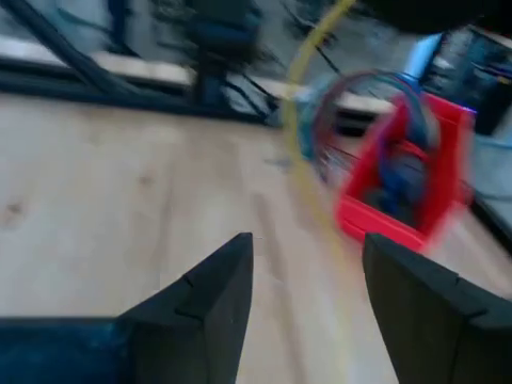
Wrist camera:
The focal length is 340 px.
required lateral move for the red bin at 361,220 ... right
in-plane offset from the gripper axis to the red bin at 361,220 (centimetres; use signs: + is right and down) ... (7.7, 10.2)
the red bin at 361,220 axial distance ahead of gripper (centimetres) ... 23.3
